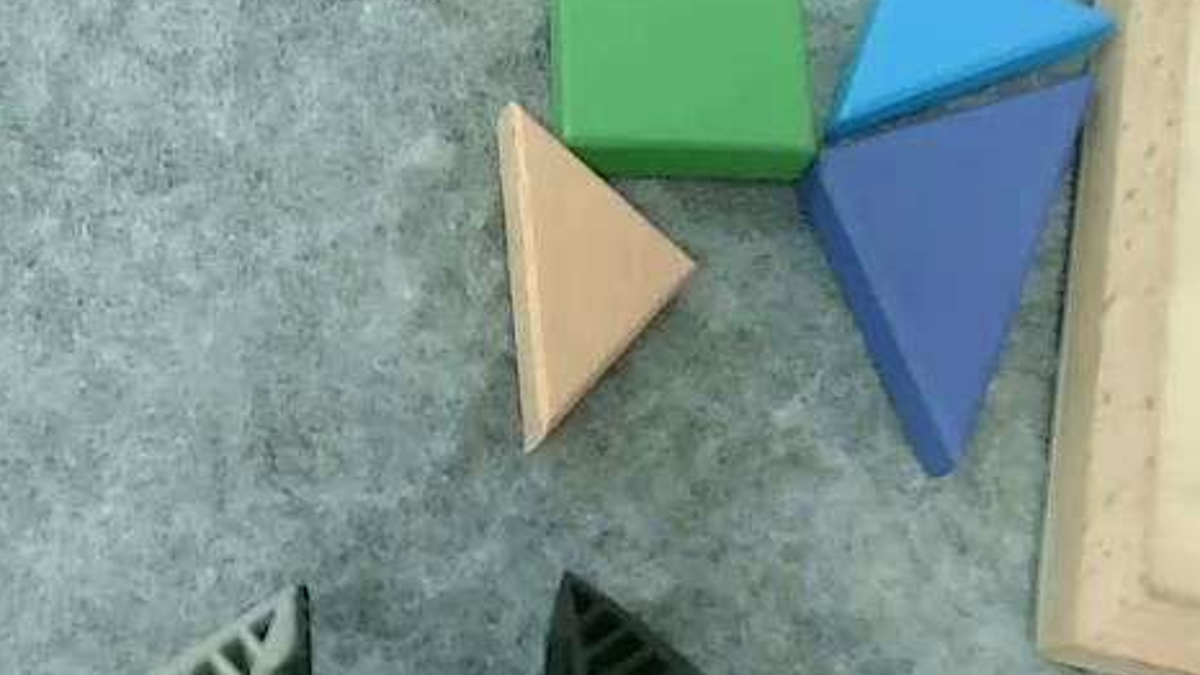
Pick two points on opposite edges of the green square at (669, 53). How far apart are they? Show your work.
True span ≈ 3.5 cm
Edges: (553, 51), (805, 57)
Span in the image = √((805 - 553)² + (57 - 51)²) = 252 px
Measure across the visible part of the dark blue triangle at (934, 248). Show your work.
True span ≈ 3.1 cm
Edges: (801, 202), (1022, 279)
Span in the image = √((1022 - 801)² + (279 - 202)²) = 234 px
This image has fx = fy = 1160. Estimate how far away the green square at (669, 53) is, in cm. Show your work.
Depth = focal length · true span / span in the image = 1160 · 3.5 / 252 = 16.1 cm
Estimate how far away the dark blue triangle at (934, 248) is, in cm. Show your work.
Depth = focal length · true span / span in the image = 1160 · 3.1 / 234 = 15.4 cm
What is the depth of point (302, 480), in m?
0.152
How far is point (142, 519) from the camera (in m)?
0.149
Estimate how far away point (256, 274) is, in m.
0.158
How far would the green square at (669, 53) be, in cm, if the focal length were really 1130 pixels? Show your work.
Depth = focal length · true span / span in the image = 1130 · 3.5 / 252 = 15.7 cm
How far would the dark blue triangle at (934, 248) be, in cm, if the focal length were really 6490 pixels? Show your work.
Depth = focal length · true span / span in the image = 6490 · 3.1 / 234 = 86.0 cm
